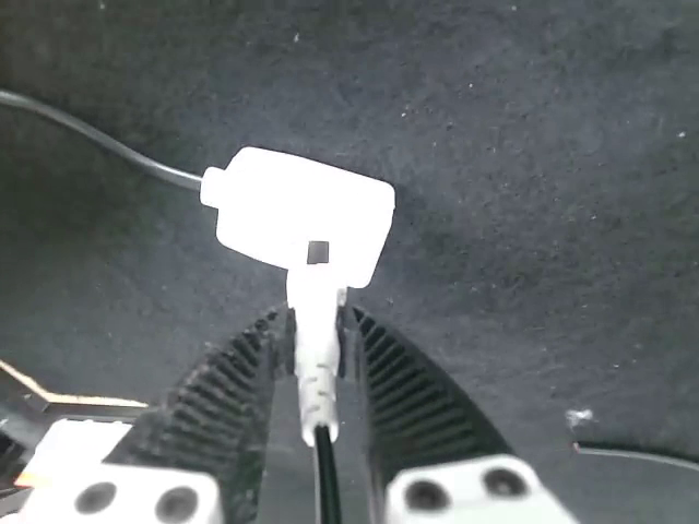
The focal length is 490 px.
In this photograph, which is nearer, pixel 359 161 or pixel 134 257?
pixel 359 161

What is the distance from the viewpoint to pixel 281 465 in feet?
0.804

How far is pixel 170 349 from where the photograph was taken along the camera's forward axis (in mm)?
207

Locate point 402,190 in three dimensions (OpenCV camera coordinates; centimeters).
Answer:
(1.8, -2.0, 15.2)

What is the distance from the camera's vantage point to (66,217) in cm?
17.6

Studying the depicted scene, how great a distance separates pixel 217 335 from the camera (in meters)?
0.198

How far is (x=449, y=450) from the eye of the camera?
0.084 m

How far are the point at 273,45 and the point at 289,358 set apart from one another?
83mm

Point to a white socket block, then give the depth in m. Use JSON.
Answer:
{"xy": [300, 214], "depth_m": 0.138}

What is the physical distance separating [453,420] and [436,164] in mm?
80

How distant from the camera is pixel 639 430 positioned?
0.198 m

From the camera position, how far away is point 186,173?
0.520ft

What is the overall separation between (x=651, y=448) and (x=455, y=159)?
0.154m

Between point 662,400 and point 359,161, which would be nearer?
point 359,161

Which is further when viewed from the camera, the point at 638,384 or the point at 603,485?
the point at 603,485

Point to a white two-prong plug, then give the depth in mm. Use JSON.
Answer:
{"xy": [316, 334], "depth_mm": 126}

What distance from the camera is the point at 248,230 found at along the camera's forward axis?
0.147 meters

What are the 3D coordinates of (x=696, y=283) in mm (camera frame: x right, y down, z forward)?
(112, 9, 157)

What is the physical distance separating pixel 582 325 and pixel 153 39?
16.3 cm
